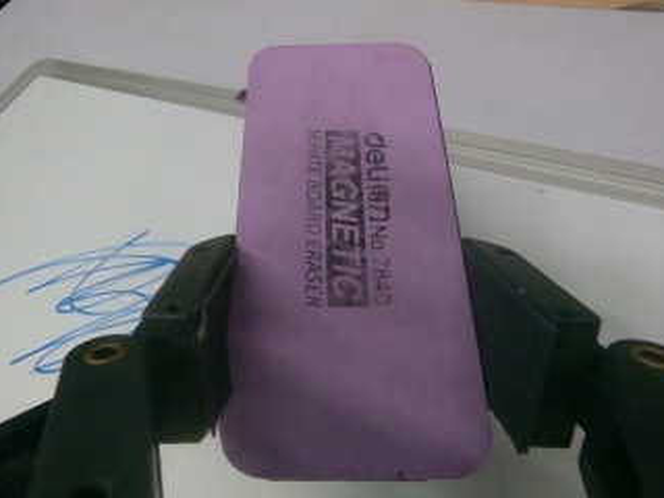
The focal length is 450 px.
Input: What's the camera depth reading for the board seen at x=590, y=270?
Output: 16.2 centimeters
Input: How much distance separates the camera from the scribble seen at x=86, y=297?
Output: 20.6 centimeters
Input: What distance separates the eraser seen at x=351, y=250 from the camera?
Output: 9.2 centimeters
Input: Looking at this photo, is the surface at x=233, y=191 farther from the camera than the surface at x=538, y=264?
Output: yes
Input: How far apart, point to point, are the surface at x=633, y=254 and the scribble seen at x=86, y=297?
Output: 22.6 centimeters
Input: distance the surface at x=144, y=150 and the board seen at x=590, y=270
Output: 22.6 centimeters
